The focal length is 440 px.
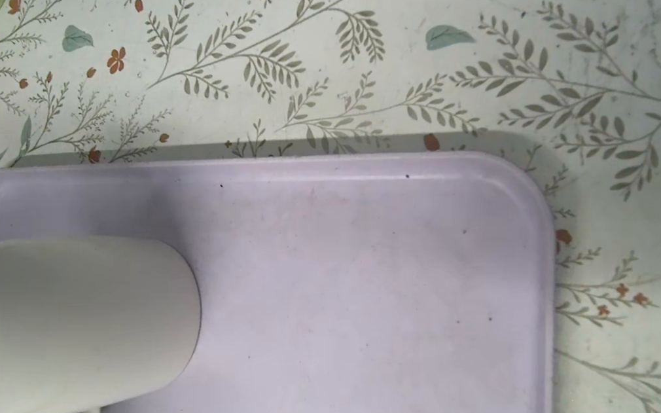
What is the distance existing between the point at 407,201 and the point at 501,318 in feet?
0.205

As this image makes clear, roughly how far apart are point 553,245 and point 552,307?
2.2cm

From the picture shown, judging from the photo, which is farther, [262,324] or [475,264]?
[262,324]

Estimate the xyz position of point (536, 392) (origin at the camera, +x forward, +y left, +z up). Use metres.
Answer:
(0.170, -0.081, -0.069)

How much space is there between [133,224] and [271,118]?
10.6 centimetres

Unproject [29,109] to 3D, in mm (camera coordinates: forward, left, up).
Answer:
(326, 218, 65)

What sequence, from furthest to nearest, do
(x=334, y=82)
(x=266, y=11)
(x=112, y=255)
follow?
(x=266, y=11), (x=334, y=82), (x=112, y=255)

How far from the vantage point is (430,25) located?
8.44 inches

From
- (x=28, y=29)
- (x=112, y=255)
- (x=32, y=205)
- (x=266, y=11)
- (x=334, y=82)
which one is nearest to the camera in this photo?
(x=112, y=255)

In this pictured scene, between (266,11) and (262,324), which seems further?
(266,11)

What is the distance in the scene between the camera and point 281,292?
223mm

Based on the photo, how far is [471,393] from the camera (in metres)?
0.181

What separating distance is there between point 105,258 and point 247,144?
3.55 inches

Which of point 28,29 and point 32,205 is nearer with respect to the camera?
point 32,205

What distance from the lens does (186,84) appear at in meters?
0.271

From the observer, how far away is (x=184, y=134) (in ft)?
0.873

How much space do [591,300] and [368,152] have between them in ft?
0.374

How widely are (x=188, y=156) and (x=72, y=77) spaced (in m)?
0.120

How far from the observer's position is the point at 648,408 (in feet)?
0.522

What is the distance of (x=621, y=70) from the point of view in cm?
17.9

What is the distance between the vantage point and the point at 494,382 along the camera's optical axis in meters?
0.178

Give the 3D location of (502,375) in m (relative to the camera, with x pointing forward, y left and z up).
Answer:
(0.177, -0.071, -0.065)

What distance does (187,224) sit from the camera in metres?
0.252
